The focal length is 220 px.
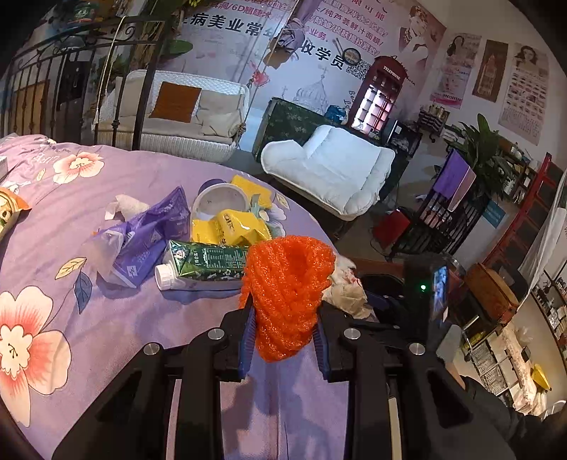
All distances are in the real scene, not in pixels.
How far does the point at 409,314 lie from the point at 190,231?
28.6 centimetres

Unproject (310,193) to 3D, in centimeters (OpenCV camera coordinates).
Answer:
(15.3, -26.2, 125.6)

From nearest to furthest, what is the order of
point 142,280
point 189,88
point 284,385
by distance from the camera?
1. point 284,385
2. point 142,280
3. point 189,88

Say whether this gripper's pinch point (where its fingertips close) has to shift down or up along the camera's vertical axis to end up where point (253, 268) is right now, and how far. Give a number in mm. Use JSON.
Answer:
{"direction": "up", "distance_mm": 19}

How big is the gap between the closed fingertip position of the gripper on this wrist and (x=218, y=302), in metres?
0.14

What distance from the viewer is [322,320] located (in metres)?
0.09

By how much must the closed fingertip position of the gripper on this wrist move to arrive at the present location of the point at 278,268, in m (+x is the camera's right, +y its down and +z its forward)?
(-0.003, -0.020, -0.022)

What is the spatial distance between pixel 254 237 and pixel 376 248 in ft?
5.14

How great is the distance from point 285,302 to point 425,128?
3127mm

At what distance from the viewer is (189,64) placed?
5.492 feet

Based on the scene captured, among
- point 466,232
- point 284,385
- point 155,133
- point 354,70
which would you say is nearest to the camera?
point 284,385

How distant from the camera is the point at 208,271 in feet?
0.73

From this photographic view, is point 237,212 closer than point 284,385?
No

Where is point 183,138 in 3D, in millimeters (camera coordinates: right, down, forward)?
(-627, -620, 1139)

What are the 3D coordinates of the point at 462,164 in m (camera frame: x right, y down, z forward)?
(1.253, -0.520, 1.079)

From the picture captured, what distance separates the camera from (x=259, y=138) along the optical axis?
2196 mm

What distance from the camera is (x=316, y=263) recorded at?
0.10m

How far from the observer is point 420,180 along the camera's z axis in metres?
2.35

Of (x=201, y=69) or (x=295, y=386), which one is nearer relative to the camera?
(x=295, y=386)

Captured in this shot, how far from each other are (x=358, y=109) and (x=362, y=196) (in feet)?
6.14

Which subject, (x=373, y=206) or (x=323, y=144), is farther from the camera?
(x=373, y=206)

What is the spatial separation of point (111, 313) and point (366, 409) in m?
0.24

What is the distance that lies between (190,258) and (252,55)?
8.504ft

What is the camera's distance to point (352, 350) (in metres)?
0.07

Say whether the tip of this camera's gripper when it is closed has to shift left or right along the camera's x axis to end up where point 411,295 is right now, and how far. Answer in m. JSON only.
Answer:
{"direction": "right", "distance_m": 0.114}

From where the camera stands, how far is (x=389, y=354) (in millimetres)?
66

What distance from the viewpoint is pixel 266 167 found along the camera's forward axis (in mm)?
1303
